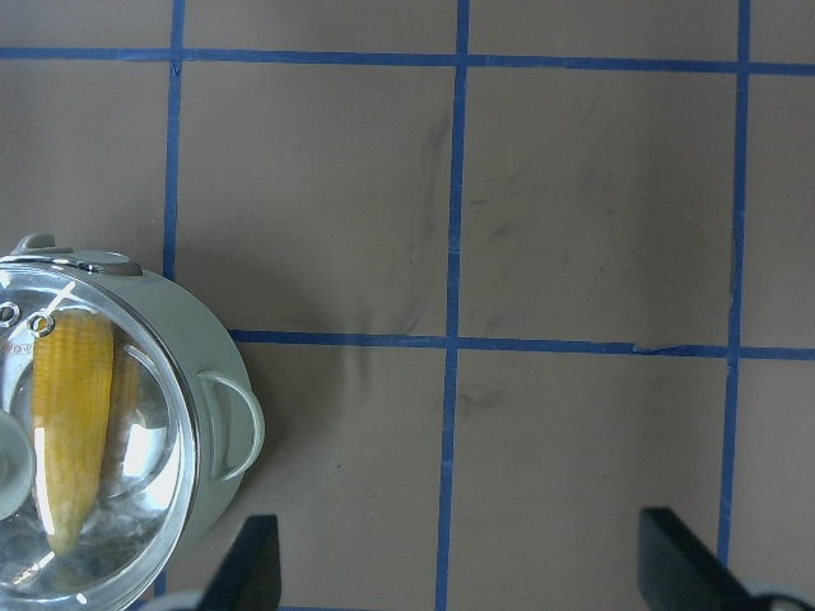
1. How far away is the corn at (74, 355) from the hand's fingertips, in mm?
about 354mm
